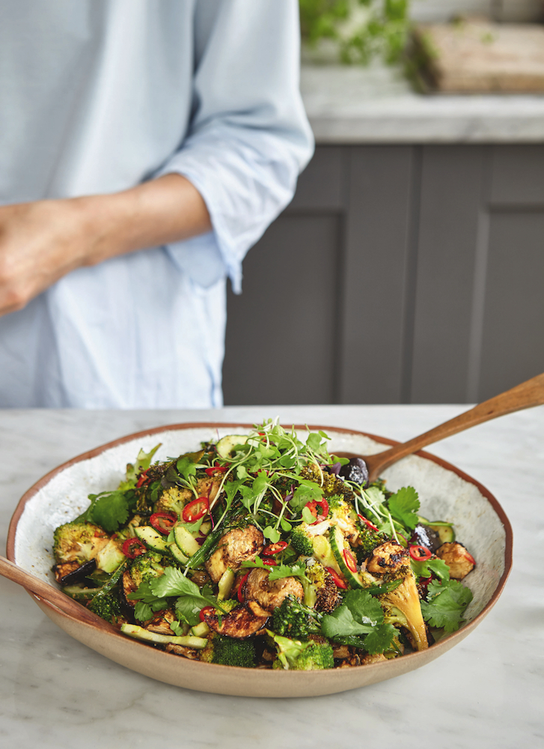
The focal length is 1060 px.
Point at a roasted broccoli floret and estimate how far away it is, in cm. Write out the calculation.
Pixel: (405, 608)
Edges: (396, 573), (417, 649)
Apparent span = sqrt((417 - 396)**2 + (649 - 573)**2) = 79 px
Actual span ~ 5.0 cm
Distance from the camera = focal length * actual span / apparent span = 1060 * 5.0 / 79 = 67.1 cm
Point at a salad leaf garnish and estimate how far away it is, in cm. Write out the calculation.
Pixel: (359, 623)
Edges: (325, 614), (393, 637)
Apparent span = sqrt((393 - 325)**2 + (637 - 614)**2) = 72 px
Actual span ~ 4.4 cm
Distance from the camera = focal length * actual span / apparent span = 1060 * 4.4 / 72 = 64.8 cm
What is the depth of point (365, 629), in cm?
65.4
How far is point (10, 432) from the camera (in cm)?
100.4
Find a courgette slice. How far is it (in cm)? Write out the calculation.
Pixel: (163, 637)
Edges: (121, 629), (205, 645)
Apparent span = sqrt((205 - 121)**2 + (645 - 629)**2) = 86 px
Actual span ~ 5.2 cm
Distance from the camera = focal length * actual span / apparent span = 1060 * 5.2 / 86 = 64.1 cm
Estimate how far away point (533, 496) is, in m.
0.904
